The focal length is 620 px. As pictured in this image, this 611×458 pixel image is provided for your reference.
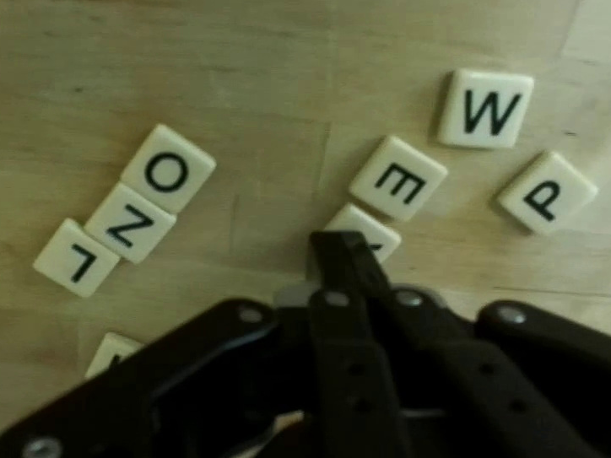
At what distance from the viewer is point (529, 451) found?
8.2cm

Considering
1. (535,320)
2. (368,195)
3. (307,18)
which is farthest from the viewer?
(368,195)

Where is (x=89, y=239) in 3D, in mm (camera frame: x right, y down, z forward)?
(-59, 3, 164)

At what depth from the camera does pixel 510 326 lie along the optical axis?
4.83 inches

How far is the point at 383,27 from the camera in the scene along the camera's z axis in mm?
149

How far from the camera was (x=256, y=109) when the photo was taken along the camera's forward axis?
6.12 inches

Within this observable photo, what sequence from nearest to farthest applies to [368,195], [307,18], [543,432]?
[543,432], [307,18], [368,195]

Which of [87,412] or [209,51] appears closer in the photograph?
[87,412]

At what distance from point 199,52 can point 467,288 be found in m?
0.103

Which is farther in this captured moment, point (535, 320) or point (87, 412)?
point (535, 320)

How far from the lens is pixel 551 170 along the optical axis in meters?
0.169

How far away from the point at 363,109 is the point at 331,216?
31 millimetres

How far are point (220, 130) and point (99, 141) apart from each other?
0.032 m

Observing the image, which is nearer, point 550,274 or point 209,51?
point 209,51

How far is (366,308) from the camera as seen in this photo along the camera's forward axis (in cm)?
13.3

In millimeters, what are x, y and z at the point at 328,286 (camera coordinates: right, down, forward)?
(5, 12, 135)

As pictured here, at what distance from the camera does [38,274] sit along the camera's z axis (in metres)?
0.172

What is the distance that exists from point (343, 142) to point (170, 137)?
4.5 cm

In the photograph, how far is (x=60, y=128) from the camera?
0.498 ft

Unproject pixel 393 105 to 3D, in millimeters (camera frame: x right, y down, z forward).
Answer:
(22, -31, 159)

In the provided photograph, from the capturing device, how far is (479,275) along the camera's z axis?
188mm

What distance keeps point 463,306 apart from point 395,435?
11.5 centimetres
